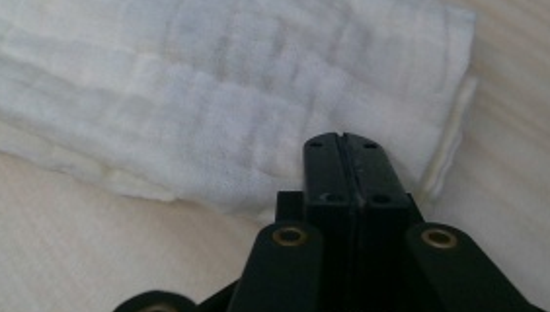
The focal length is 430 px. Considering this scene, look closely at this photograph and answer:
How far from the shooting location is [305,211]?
75 mm

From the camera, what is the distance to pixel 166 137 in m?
0.095

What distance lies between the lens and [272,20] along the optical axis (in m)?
0.122

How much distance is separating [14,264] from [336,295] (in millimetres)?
93

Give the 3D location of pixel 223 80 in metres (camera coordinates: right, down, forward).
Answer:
(-0.013, -0.018, 0.104)

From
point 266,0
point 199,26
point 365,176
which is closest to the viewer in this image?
point 365,176

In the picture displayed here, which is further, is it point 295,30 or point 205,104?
point 295,30

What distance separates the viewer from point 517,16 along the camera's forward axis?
0.428 ft

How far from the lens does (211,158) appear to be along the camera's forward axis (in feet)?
0.308

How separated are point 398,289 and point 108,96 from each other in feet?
0.244

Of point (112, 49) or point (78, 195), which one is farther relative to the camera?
point (78, 195)

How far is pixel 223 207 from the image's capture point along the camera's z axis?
0.323 feet

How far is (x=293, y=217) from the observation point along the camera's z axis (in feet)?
0.266

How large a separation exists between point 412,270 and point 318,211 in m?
0.018

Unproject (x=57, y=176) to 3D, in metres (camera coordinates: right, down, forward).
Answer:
(-0.061, 0.006, 0.123)

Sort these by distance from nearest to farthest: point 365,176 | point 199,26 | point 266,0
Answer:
point 365,176 < point 199,26 < point 266,0

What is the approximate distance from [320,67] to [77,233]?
8.1 cm

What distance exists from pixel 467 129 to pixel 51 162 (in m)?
0.117

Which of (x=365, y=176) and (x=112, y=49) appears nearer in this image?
(x=365, y=176)

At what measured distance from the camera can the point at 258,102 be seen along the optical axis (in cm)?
10.3

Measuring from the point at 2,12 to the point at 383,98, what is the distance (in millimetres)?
97

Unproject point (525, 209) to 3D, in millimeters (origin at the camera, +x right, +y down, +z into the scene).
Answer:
(68, 15, 112)

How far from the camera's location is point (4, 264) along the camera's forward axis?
120 mm
